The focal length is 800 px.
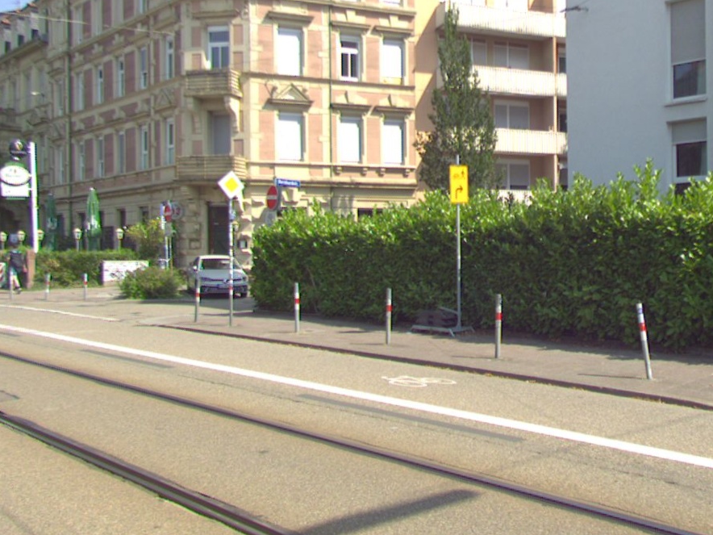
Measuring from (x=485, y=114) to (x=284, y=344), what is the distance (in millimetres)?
20573

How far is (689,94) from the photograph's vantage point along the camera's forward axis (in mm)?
16774

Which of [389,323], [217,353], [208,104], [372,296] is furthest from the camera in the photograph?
[208,104]

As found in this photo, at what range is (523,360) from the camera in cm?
1159

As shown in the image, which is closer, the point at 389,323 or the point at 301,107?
the point at 389,323

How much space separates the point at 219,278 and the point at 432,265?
15.7 m

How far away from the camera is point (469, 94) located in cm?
3178

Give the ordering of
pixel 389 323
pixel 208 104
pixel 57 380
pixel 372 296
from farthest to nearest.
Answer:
pixel 208 104 > pixel 372 296 > pixel 389 323 > pixel 57 380

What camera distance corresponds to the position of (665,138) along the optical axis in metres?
17.3

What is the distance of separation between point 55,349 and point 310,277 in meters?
5.22

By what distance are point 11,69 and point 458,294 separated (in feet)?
154

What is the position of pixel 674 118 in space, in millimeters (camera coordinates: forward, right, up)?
(17022, 7069, 3240)

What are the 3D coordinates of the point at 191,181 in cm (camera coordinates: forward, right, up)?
(3457, -663, 345)

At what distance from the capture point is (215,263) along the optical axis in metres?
30.8

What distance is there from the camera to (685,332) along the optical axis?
34.6 feet

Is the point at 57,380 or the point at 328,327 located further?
the point at 328,327

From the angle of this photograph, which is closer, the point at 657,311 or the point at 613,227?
the point at 657,311

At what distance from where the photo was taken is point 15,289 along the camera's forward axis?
31.0 m

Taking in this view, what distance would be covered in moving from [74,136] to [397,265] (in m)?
35.0

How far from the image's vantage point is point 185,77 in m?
35.4

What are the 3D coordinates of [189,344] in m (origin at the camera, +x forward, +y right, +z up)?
(15.87, -3.06, -1.39)

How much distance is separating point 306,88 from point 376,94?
10.5ft

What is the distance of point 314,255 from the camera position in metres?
17.7
